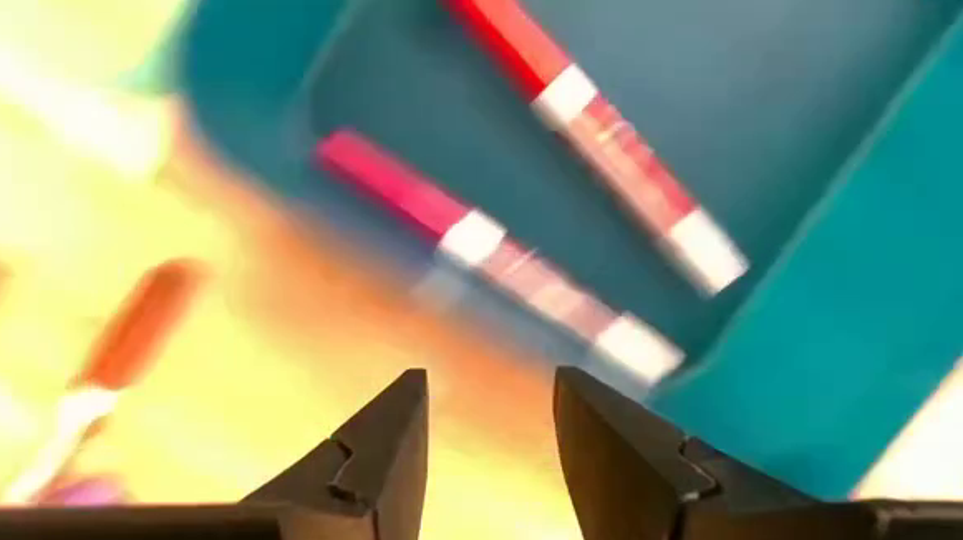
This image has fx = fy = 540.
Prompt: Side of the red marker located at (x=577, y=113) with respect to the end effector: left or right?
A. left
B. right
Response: B

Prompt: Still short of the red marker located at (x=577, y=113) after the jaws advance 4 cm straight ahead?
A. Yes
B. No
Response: A

